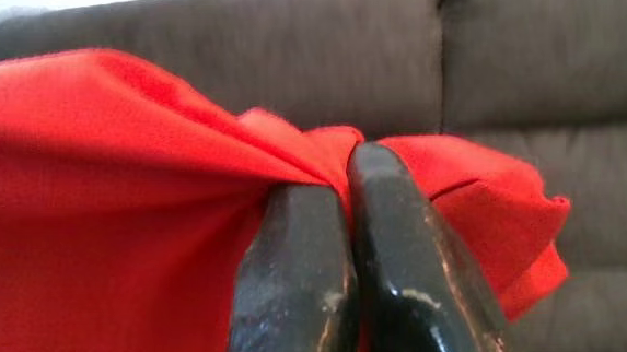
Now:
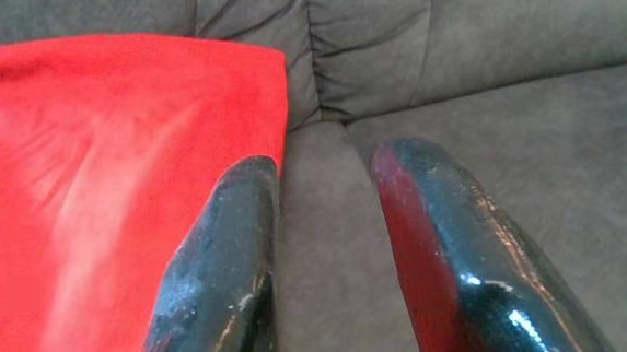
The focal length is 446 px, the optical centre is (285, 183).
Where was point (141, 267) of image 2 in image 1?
out of view
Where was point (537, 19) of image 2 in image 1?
out of view
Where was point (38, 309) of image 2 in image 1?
out of view
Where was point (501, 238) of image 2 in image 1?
on the gripper
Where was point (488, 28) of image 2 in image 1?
[616, 307]
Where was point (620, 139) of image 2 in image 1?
out of view
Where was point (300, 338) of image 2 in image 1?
out of view
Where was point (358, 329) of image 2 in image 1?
out of view
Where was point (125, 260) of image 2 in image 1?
out of view
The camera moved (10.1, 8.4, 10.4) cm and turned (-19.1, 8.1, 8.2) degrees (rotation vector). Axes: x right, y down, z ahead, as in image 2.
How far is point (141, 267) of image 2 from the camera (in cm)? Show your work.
In image 1: out of view, so can't triangulate
Depth ~ 28.6 cm
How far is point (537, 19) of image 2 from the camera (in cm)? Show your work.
In image 1: out of view, so can't triangulate
Depth ~ 52.1 cm
